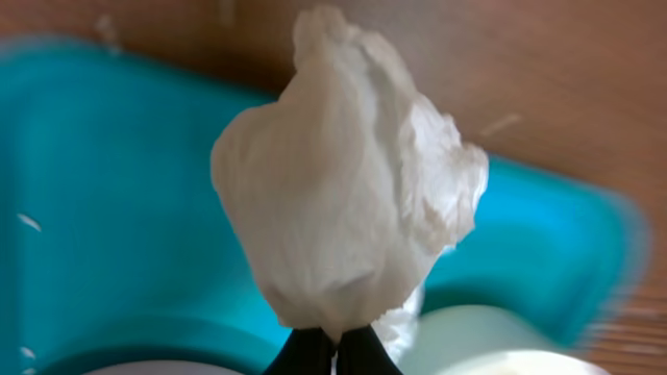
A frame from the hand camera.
- From where this photo was taken, how far away is the spot at pixel x=43, y=21?
(A) 20.0 centimetres
(B) 12.3 centimetres
- B
- Depth to the spot at pixel x=206, y=94, please.
(A) 1.7 centimetres
(B) 3.4 centimetres
(C) 6.7 centimetres
(D) 13.4 centimetres
- D
- Give the depth of the spot at pixel x=501, y=141 relative to the camera.
(A) 16.1 centimetres
(B) 26.5 centimetres
- A
- I'd like the distance from the camera to the spot at pixel x=35, y=317.
(A) 5.4 centimetres
(B) 3.1 centimetres
(C) 9.3 centimetres
(D) 16.2 centimetres
- D
- From the camera, how far is the spot at pixel x=195, y=148?
(A) 7.5 centimetres
(B) 14.3 centimetres
- B
